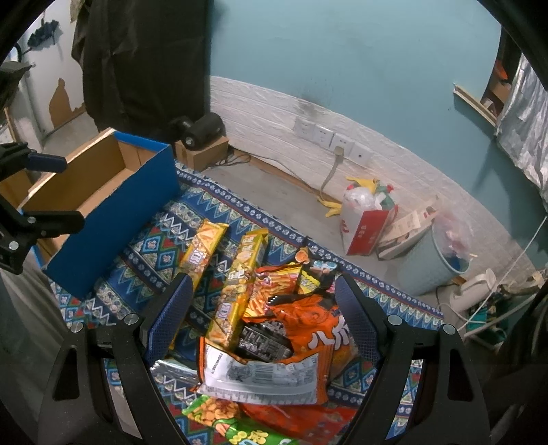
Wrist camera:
How far does the camera sit from the surface at (303, 267)? A rough figure will do. 12in
Who is nearer to the camera, the surface at (346, 173) or the surface at (123, 83)? the surface at (123, 83)
Work out how far the surface at (300, 244) is from the camera's viewpoint. A rough figure will do. 14in
In this picture, how far from the camera is the surface at (241, 353)? A rough figure will do. 10in
What depth does the camera see the surface at (391, 249) at? A rough figure will do. 29in
From where this photo was taken, how far away is the surface at (342, 69)? A rough figure will do. 22in
